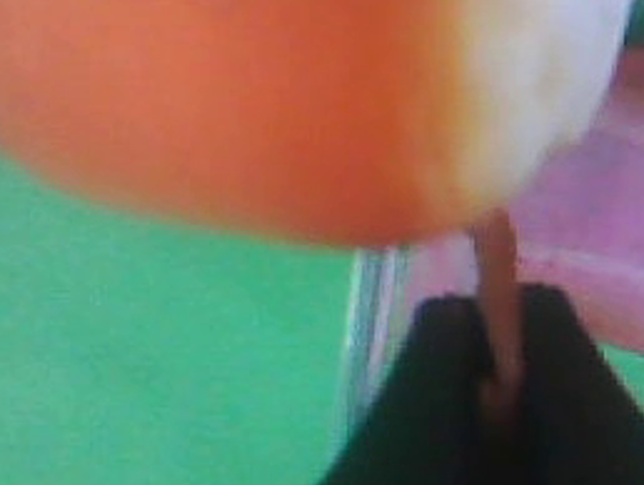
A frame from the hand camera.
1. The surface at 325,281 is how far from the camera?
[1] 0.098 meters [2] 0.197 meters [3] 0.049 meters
[2] 0.197 meters
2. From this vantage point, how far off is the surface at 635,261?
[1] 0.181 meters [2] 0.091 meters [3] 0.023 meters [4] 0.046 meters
[1] 0.181 meters
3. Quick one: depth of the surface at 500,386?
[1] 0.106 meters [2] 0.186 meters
[1] 0.106 meters
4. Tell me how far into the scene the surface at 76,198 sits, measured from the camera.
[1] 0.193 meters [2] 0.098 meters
[1] 0.193 meters
